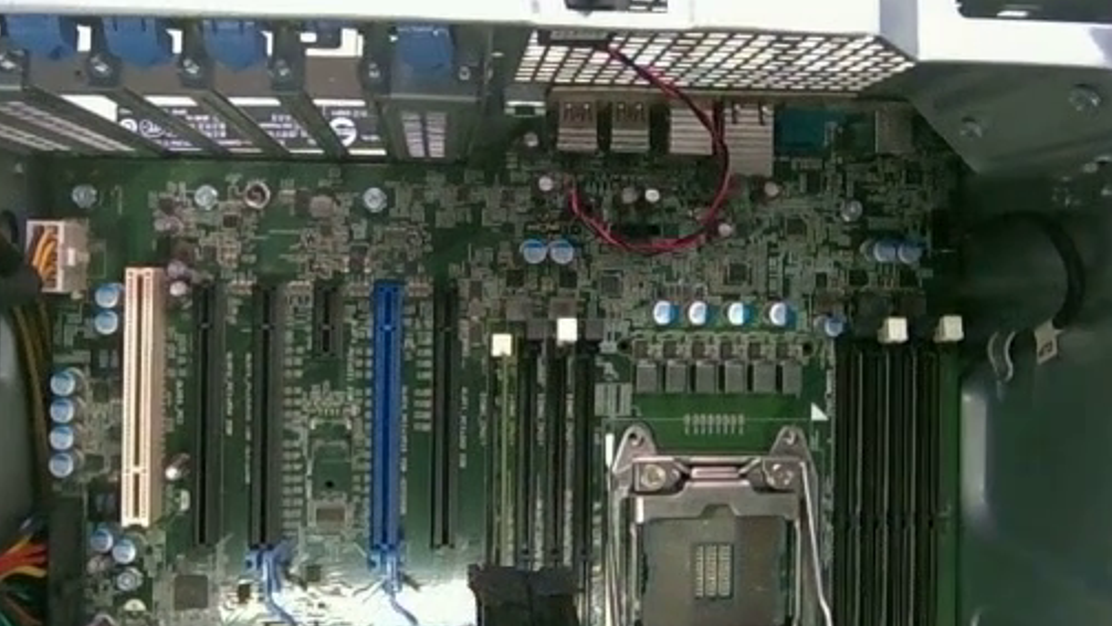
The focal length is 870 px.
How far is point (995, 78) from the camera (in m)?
0.226
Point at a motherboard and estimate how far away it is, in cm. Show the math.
Location: (354, 383)
Endpoints: (51, 456), (841, 405)
Size in the image = sqrt((841 - 51)^2 + (456 - 405)^2) = 792 px
True size: about 27.9 cm
Distance = focal length * true size / size in the image = 870 * 27.9 / 792 = 30.6 cm
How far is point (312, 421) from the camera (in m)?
0.308
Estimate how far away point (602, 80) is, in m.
0.273
